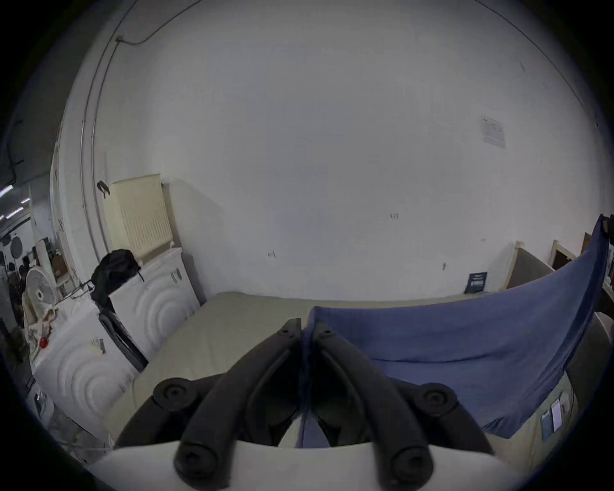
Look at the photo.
<question>How far away from the viewer does point (386, 226) sit?</question>
<answer>That's 816 millimeters.</answer>
<question>Depth to point (206, 316), please.</question>
<answer>Depth: 865 millimeters.</answer>
<question>Which is further off, point (212, 284) or point (436, 264)?</question>
<answer>Probably point (212, 284).</answer>
<question>Point (275, 281) vs point (373, 111): is the first one nearer the camera? Reply YES or NO.</question>
<answer>NO</answer>
<question>Distance from point (212, 284) to point (436, 264)?</question>
<answer>About 1430 millimeters, straight-line.</answer>
<question>I want to know how far point (386, 226) is from point (236, 304).</question>
<answer>roughly 923 millimeters</answer>
